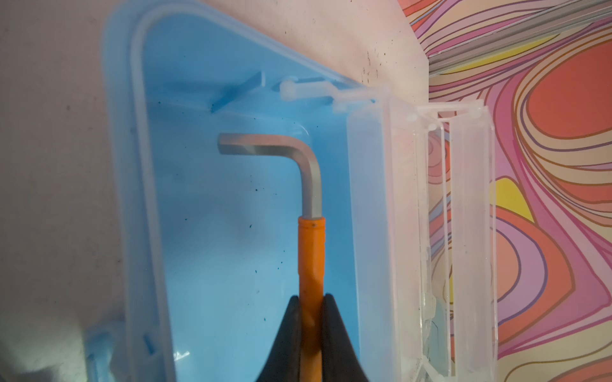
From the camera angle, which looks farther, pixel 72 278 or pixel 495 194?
pixel 495 194

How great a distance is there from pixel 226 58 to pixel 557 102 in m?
0.639

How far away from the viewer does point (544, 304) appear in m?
0.406

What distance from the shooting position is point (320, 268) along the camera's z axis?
0.088 metres

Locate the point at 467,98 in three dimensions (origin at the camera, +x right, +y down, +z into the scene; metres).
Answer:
(0.397, -0.209, 0.532)

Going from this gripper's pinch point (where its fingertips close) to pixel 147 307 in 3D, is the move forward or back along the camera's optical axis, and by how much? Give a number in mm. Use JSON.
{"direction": "back", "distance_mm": 38}

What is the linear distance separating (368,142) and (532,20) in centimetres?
63.1

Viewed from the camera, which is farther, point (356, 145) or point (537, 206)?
point (537, 206)

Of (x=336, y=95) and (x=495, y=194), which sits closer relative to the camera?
(x=336, y=95)

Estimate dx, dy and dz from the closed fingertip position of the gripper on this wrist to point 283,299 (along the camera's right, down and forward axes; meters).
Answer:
(-0.020, 0.037, 0.086)

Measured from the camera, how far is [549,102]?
0.432 metres

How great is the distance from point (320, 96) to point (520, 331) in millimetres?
606

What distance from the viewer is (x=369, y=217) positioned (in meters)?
0.115

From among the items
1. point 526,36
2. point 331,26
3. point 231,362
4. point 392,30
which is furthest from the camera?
point 526,36

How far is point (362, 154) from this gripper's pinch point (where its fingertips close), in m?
0.077

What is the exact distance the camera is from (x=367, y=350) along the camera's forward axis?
0.122 metres

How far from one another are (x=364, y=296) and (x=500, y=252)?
51.2cm

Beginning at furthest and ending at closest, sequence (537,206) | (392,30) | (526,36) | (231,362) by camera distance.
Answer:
1. (526,36)
2. (537,206)
3. (392,30)
4. (231,362)

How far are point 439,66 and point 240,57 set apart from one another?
65.6 cm

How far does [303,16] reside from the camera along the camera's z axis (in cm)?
20.4

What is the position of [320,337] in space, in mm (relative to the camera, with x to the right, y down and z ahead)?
(5, 55, 83)

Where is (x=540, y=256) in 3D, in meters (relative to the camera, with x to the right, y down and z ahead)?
(0.454, 0.126, 0.416)

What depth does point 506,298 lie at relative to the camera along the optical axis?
0.442 m

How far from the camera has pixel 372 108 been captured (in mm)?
109

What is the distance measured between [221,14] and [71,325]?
13.6 cm

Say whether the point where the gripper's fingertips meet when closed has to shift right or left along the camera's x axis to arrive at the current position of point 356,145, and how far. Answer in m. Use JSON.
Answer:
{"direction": "right", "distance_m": 0.027}

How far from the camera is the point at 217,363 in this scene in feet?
0.453
